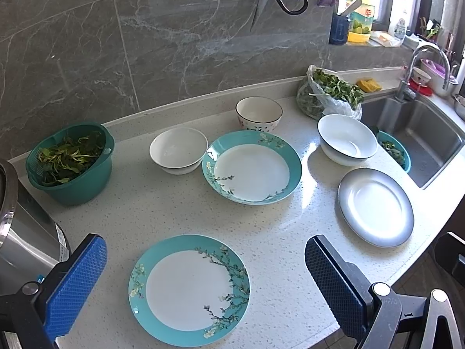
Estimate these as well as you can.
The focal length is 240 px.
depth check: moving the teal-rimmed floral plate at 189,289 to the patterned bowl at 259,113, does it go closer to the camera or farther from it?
Farther
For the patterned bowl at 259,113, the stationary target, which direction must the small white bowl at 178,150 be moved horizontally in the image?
Right
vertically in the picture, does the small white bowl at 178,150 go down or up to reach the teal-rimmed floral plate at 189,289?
Down
